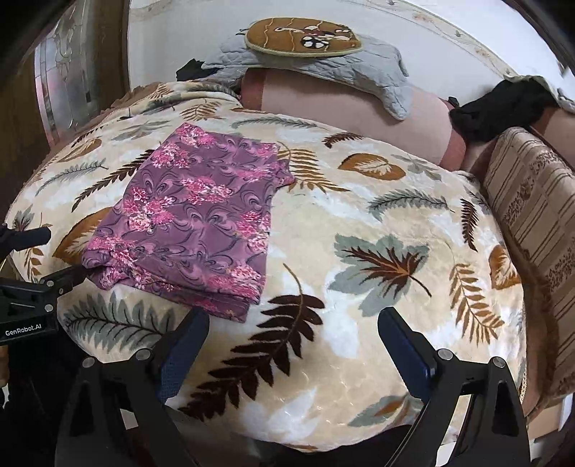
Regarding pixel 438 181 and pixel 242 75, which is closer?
pixel 438 181

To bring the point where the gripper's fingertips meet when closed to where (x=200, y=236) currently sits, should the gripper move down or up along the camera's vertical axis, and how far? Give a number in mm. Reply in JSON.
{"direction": "up", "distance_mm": 46}

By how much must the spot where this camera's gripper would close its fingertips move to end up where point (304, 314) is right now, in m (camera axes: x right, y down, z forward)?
(0.013, 0.023, 0.056)

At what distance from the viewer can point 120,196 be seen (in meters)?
0.24

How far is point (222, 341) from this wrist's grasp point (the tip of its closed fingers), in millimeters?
72

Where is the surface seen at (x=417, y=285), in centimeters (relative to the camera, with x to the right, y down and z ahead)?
(14.8, 4.5, 22.0)

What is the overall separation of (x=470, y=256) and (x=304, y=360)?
1.023 ft

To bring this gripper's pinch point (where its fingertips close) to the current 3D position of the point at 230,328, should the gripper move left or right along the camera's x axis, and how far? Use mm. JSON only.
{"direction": "left", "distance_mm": 48}

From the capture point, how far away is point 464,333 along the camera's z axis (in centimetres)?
18.2

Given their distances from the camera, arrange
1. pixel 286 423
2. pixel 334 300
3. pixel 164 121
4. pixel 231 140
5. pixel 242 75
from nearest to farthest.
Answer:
pixel 286 423 < pixel 334 300 < pixel 231 140 < pixel 164 121 < pixel 242 75

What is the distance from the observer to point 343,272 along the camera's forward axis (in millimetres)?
219

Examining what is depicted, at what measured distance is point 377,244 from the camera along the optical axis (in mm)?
254

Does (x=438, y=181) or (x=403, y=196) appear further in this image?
(x=438, y=181)

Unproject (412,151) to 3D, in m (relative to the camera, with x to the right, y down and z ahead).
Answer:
(0.377, -0.289, 0.556)

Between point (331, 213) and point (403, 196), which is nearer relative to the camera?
point (331, 213)

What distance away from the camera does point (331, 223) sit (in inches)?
10.44

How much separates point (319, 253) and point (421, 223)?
0.19 meters

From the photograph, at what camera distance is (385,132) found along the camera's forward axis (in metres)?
0.55

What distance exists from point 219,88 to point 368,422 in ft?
2.75

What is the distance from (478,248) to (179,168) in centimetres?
50.8

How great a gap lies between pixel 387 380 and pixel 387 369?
0.034ft

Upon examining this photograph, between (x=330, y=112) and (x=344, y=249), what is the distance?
1.650ft

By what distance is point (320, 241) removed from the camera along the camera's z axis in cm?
24.2

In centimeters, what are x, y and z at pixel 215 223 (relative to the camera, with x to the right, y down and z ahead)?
(-8.0, -2.4, 23.1)

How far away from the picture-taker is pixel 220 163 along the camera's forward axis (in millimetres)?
296

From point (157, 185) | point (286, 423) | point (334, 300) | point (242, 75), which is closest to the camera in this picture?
point (286, 423)

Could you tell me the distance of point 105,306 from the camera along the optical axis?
152 mm
